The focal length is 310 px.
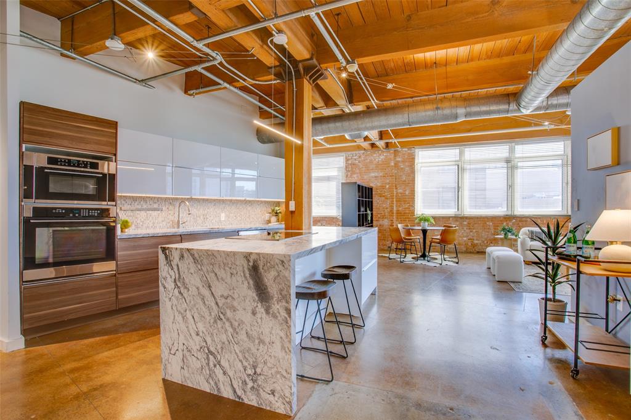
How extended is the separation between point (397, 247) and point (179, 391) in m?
7.62

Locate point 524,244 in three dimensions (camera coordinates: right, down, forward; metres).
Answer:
(4.57, 0.75, 6.72)

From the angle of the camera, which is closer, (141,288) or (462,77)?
(141,288)

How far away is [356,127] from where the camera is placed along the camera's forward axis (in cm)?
583

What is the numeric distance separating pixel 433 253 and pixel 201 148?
6.74 m

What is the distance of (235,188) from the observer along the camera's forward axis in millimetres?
5590

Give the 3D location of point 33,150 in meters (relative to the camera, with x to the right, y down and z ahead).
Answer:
(-2.85, -0.60, 3.11)

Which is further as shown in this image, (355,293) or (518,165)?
(518,165)

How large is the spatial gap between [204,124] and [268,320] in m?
4.55

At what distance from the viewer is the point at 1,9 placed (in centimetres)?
287

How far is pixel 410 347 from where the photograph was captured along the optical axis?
9.28ft

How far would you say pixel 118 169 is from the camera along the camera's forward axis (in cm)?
386

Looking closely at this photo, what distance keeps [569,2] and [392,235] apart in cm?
527

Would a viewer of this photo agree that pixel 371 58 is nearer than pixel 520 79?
Yes

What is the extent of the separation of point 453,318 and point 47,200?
178 inches

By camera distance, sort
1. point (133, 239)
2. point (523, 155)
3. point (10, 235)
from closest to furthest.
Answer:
point (10, 235), point (133, 239), point (523, 155)

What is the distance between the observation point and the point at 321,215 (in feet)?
33.7

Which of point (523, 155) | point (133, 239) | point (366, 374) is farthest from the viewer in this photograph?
point (523, 155)

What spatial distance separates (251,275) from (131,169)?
2978mm

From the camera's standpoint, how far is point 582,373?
2369 mm

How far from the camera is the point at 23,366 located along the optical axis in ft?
8.27

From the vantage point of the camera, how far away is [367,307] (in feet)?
13.0

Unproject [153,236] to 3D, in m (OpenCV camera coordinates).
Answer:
(-2.07, 0.34, 3.94)
